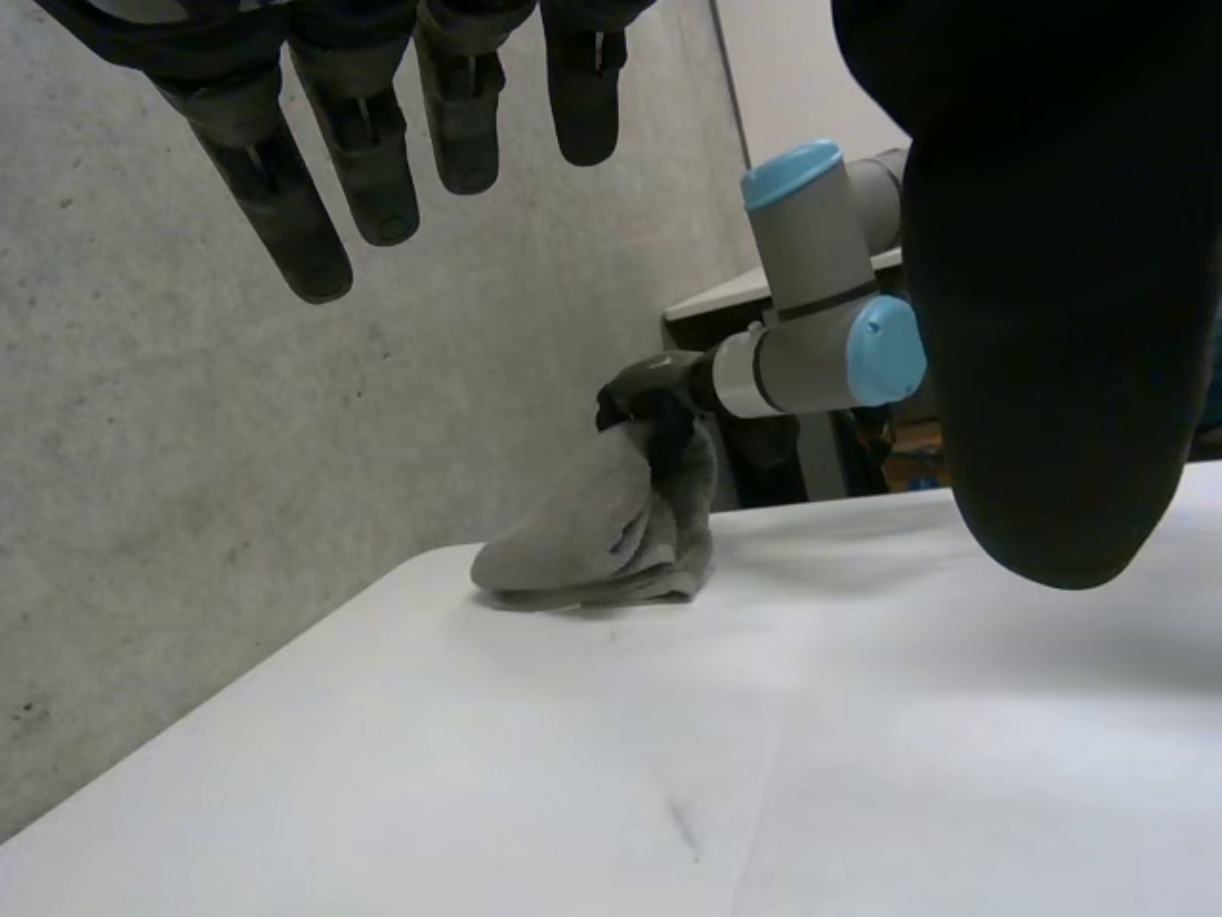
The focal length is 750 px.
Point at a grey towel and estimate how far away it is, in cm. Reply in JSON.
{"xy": [617, 533], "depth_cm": 57.3}
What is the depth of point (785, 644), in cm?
49.1
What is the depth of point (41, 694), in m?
0.57
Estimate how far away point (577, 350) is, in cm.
138.1
